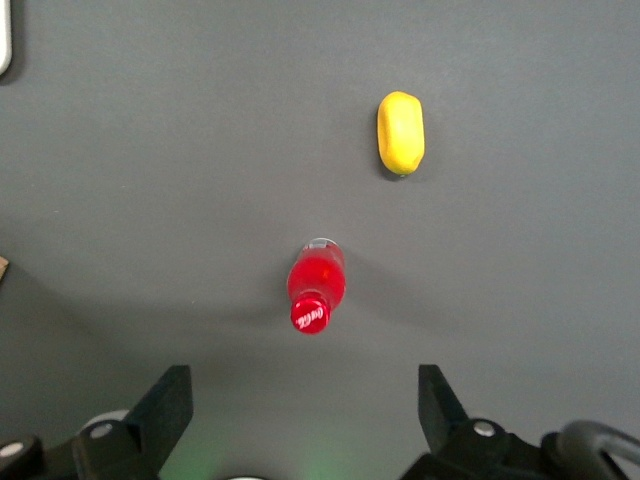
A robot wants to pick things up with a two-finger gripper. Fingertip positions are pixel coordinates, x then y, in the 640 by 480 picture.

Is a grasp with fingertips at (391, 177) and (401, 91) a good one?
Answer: Yes

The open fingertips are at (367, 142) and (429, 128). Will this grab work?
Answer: Yes

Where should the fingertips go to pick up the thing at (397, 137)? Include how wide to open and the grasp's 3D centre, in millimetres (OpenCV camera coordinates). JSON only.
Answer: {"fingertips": [[368, 138], [428, 131]], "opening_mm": 64, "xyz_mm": [78, -112, 411]}

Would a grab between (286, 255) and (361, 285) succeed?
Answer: No

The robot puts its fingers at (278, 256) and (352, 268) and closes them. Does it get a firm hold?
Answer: No

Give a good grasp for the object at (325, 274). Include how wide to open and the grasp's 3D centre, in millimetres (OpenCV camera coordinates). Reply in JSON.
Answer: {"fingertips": [[275, 284], [349, 312]], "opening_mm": 60, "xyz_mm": [-9, 44, 292]}

